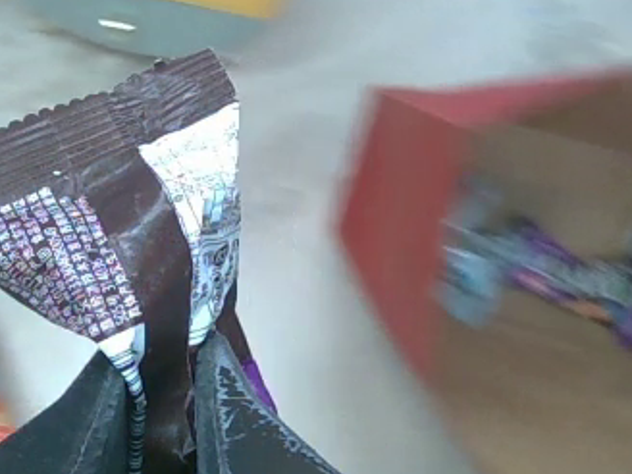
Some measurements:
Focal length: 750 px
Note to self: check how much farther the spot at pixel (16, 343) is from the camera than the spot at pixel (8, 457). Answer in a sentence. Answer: The additional distance from the camera to the spot at pixel (16, 343), beyond the spot at pixel (8, 457), is 412 millimeters.
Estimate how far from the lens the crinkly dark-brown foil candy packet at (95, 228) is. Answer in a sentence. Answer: The image puts the crinkly dark-brown foil candy packet at (95, 228) at a depth of 121 millimeters.
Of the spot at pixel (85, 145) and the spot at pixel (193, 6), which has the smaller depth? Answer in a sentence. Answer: Between the spot at pixel (193, 6) and the spot at pixel (85, 145), the nearer to the camera turns out to be the spot at pixel (85, 145).
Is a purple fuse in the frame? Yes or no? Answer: no
